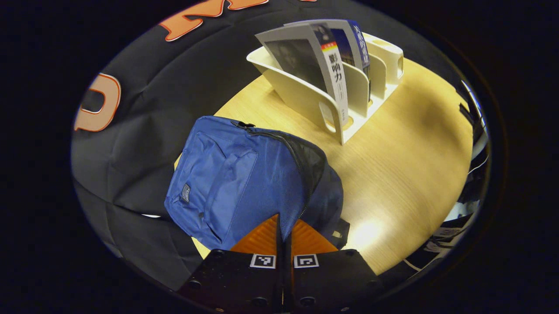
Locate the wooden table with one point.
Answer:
(401,165)

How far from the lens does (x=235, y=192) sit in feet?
0.824

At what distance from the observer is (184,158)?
1.012 feet

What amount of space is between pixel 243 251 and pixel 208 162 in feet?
0.867

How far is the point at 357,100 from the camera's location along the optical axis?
8.20 inches

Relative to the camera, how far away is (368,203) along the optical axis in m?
0.182

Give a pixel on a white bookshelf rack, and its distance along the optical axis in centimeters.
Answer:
(305, 98), 20.3 centimeters

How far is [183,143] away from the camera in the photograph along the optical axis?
20.61 inches

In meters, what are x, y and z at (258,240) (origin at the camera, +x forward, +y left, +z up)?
(0.090, 0.016, -0.071)

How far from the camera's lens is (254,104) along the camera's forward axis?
39.2cm

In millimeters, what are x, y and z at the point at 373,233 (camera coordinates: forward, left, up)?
(157, -152, -133)

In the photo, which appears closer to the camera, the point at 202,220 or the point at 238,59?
the point at 202,220

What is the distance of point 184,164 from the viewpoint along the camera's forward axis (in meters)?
0.308

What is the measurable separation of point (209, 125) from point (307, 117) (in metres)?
0.229

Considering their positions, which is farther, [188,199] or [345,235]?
[188,199]

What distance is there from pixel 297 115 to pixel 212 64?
373 mm

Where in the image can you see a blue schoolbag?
(236, 174)

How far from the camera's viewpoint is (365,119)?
0.237 m

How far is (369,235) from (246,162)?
265mm

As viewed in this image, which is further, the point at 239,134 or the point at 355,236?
the point at 239,134
